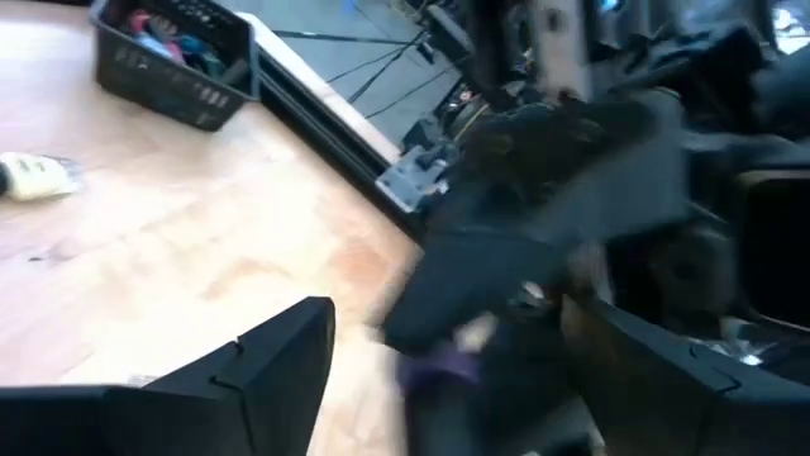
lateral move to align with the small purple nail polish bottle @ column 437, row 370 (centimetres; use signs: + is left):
+0.4
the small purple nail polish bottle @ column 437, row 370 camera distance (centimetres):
8.1
